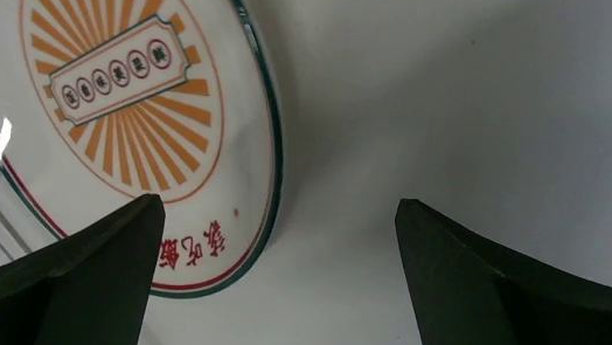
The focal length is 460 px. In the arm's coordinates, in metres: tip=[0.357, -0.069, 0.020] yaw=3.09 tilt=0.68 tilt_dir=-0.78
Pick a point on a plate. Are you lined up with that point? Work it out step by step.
Plate: at (113, 77)
Where the gripper would land if lowered straight down: (321, 167)
Gap right in the picture: about -0.103 m
Gap up in the picture: about 0.021 m
Picture right, in the arm's axes = (cos(yaw), sin(yaw)) = (cos(3.09), sin(3.09)) = (-0.999, 0.052)
Picture up, in the arm's axes = (-sin(yaw), cos(yaw)) = (-0.052, -0.999)
Move = gap right * picture right + gap up * picture up = -0.103 * (-0.999, 0.052) + 0.021 * (-0.052, -0.999) = (0.102, -0.026) m
New position = tip + move = (0.357, -0.069) + (0.102, -0.026) = (0.459, -0.095) m
Distance to move = sqrt(0.102^2 + (-0.026)^2) = 0.105 m
Lined up (within 0.02 m)? 0.105 >= 0.02, so no
